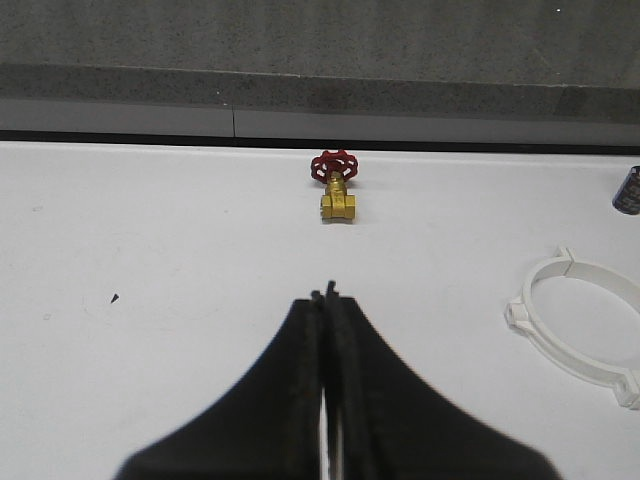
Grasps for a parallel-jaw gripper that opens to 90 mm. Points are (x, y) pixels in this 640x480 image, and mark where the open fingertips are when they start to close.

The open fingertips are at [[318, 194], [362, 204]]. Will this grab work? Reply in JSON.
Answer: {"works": true}

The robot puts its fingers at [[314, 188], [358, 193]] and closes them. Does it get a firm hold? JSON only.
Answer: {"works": true}

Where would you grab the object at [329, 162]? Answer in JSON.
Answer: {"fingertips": [[320, 190], [350, 192]]}

